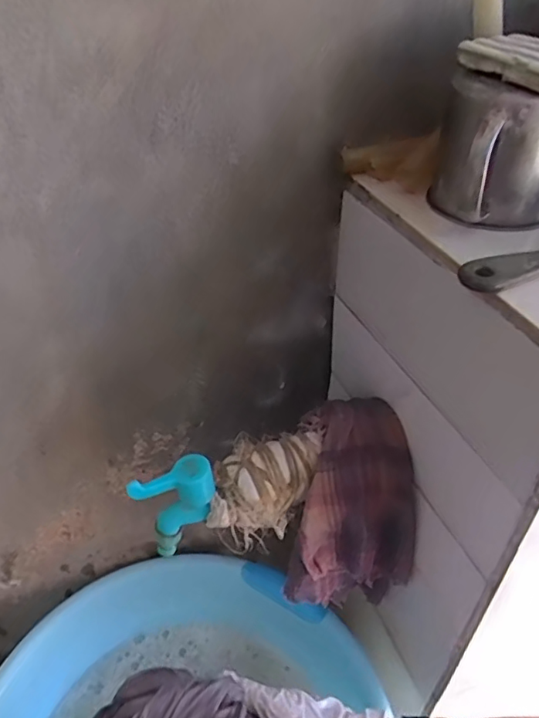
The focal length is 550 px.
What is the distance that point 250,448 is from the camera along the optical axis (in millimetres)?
467

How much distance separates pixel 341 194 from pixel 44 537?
1.616 feet

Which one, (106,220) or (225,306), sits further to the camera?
(225,306)

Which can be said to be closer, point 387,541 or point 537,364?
point 537,364

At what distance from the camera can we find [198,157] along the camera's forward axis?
41.9 cm

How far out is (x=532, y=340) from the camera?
0.304 metres

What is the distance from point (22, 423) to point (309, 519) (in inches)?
10.91

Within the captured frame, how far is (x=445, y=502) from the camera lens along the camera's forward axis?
43.8cm

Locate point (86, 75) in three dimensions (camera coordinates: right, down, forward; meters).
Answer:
(-0.120, -0.186, 0.360)

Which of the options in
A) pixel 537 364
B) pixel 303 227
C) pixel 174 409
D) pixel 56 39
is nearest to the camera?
pixel 537 364

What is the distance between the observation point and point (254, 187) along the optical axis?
44.5 cm

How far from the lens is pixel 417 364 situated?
0.421 metres

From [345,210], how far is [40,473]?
39.3 cm

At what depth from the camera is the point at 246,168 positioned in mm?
437

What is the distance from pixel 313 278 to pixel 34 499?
371mm

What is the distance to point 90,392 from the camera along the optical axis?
52.2cm

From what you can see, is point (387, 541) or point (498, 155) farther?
point (387, 541)

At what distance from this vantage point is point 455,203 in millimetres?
371

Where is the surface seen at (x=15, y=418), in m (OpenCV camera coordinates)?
(-0.233, 0.054, 0.503)

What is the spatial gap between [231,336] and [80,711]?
1.613ft

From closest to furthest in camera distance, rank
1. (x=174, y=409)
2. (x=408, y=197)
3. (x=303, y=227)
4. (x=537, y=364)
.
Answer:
(x=537, y=364), (x=408, y=197), (x=303, y=227), (x=174, y=409)

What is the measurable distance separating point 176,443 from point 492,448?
0.343m

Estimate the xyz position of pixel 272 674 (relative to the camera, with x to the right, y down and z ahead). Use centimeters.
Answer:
(0.3, 40.4, 70.3)
